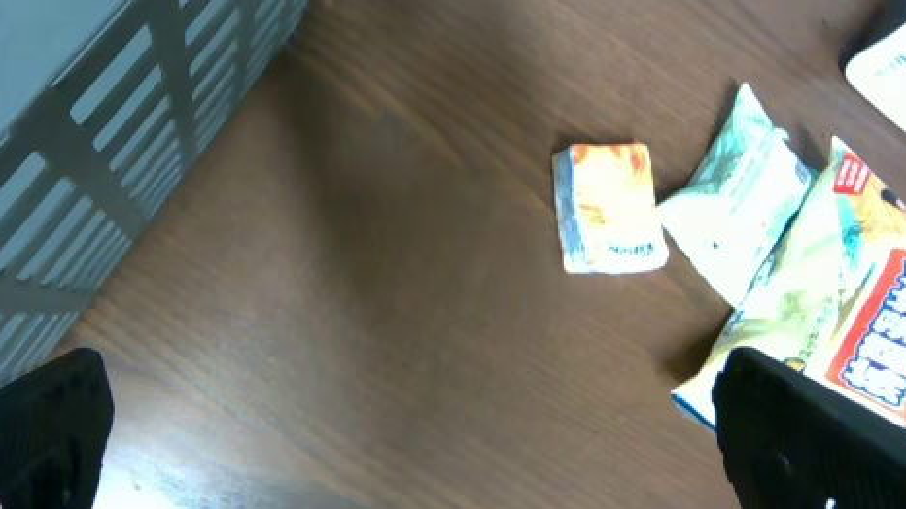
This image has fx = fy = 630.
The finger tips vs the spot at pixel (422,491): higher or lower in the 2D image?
higher
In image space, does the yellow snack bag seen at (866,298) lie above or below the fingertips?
above
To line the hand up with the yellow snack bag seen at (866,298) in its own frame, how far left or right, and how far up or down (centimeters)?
right 26.1 / down 15.3
